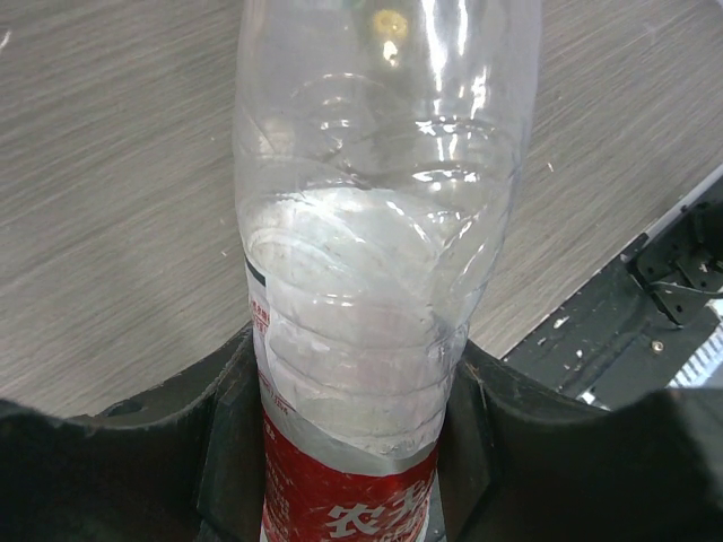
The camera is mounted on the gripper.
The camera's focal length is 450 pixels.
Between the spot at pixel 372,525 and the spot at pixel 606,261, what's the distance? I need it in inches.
~13.7 in

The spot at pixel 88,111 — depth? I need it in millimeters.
~296 mm

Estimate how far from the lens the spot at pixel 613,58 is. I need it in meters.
~0.444 m

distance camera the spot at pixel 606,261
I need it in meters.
~0.379 m

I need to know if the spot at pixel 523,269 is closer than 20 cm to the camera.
No

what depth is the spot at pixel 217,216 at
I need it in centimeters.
~30.2 cm

